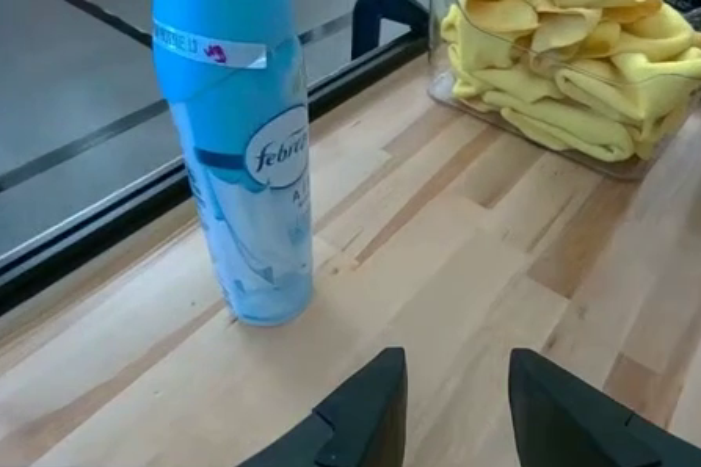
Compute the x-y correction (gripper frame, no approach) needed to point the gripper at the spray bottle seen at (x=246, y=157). left 84 mm, then up 33 mm
